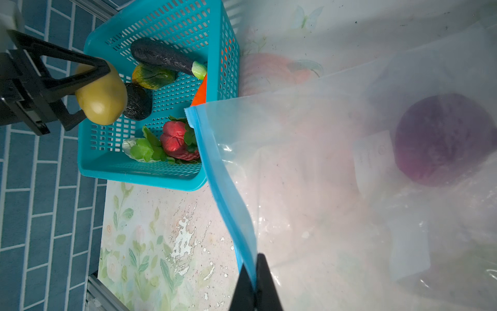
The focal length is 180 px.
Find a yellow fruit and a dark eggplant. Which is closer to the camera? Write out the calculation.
Yellow fruit: pixel (102, 96), depth ≈ 22.7 cm
Dark eggplant: pixel (151, 52), depth ≈ 30.3 cm
Comparison: 22.7 < 30.3
Answer: yellow fruit
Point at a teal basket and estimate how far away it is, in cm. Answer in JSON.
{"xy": [190, 24], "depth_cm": 28.9}
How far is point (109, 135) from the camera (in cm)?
38.8
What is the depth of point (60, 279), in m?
0.48
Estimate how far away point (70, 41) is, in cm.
45.3
